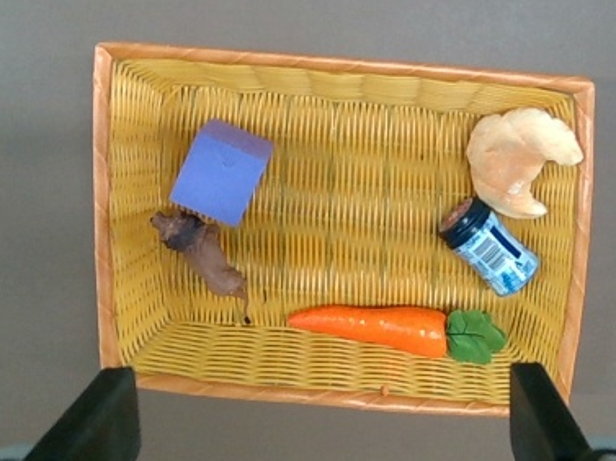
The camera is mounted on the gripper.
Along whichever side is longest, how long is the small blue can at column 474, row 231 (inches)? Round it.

Roughly 3 in

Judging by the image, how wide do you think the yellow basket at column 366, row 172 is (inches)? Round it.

Roughly 16 in

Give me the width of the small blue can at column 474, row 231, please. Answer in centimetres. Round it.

Roughly 4 cm

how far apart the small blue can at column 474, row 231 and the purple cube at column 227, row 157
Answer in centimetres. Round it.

Roughly 21 cm

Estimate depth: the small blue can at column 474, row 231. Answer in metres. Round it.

Roughly 0.52 m

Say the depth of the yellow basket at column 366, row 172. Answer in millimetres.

Roughly 563 mm

